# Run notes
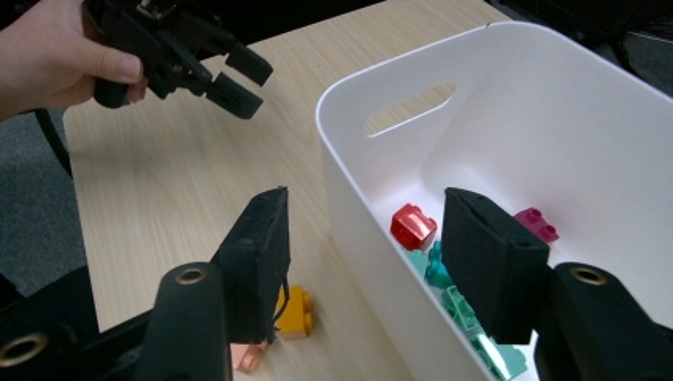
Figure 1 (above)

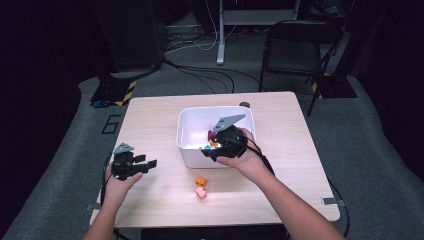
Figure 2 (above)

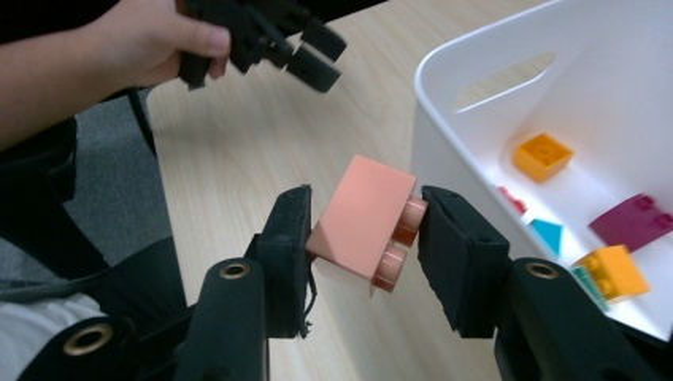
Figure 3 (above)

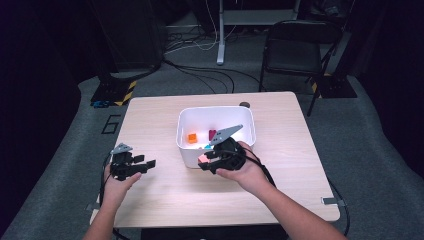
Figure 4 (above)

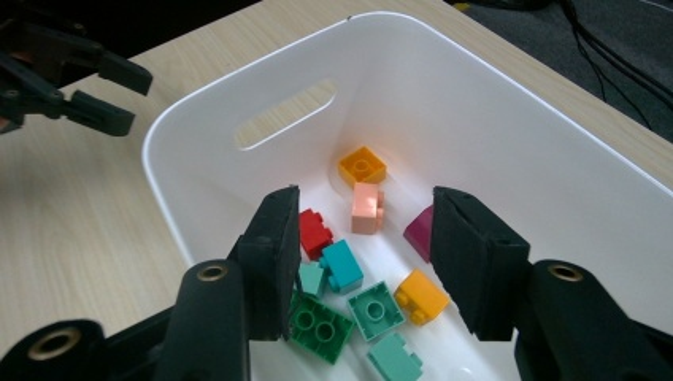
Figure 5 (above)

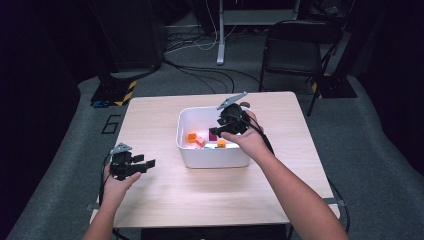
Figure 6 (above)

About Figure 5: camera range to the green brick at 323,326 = 24 cm
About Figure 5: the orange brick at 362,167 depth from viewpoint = 31 cm
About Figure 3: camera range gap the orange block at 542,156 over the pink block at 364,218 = 20 cm
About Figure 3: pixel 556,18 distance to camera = 21 cm
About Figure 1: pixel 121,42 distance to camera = 24 cm
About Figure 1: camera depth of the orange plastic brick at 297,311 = 24 cm
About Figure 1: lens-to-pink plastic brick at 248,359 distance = 23 cm
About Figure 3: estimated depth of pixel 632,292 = 22 cm
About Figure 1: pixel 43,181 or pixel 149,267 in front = pixel 149,267
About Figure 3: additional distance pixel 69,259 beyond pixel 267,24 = 19 cm
